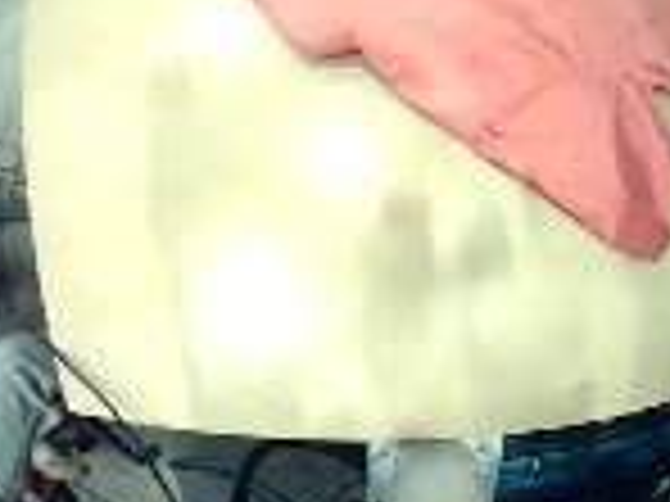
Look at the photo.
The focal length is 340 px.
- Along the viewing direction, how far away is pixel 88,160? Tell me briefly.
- Around 292 millimeters.
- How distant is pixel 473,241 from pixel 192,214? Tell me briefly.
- Roughly 234 millimeters.
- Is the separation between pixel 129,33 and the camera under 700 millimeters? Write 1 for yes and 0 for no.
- 1
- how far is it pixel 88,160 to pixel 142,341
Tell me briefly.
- Around 207 millimeters, point to point.
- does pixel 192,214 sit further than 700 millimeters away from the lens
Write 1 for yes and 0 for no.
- 0
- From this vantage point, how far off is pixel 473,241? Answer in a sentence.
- It's about 266 millimeters away.
